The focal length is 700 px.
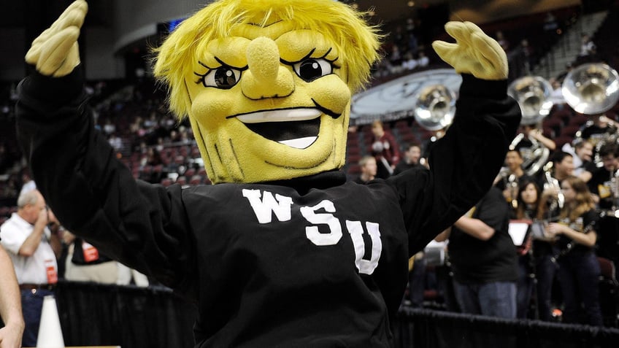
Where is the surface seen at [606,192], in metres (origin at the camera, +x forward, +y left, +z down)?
(6.14, -2.61, 0.16)

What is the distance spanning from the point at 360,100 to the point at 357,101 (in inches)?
4.1

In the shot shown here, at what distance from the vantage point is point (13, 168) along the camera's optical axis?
1938 cm

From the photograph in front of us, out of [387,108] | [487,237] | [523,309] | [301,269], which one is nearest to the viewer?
[301,269]

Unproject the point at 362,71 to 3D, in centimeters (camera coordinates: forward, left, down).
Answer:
(214, -16, -31)

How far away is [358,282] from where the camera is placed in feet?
5.65

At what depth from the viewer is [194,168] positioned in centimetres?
1498

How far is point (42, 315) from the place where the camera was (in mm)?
3959

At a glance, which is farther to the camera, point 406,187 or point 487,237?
point 487,237

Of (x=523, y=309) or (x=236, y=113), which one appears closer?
(x=236, y=113)

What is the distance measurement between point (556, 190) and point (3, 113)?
18.7 m

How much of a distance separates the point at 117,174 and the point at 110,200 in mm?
69

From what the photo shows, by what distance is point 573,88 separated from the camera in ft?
28.6

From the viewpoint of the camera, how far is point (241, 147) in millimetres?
1879

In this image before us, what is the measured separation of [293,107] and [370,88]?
46.9 ft

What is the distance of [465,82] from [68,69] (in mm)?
1034

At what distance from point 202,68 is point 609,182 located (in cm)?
525

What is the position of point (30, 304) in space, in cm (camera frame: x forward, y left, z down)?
(478, 191, 89)

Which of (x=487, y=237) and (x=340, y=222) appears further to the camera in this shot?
(x=487, y=237)

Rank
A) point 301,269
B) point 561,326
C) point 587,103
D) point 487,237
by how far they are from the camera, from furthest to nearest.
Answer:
1. point 587,103
2. point 487,237
3. point 561,326
4. point 301,269

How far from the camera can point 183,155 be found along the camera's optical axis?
1611 centimetres

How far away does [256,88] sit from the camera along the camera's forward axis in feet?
5.96

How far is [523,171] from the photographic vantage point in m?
7.52
